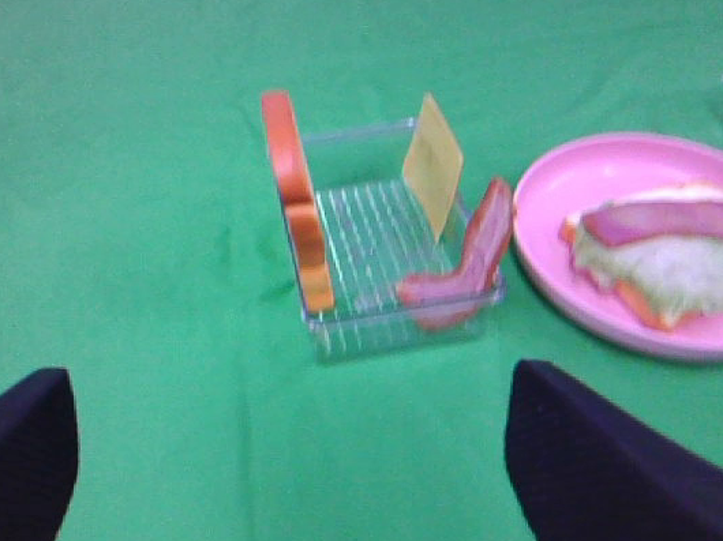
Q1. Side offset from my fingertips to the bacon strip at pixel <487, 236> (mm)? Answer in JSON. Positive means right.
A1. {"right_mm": 138}

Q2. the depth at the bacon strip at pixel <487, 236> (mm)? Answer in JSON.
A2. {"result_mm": 455}

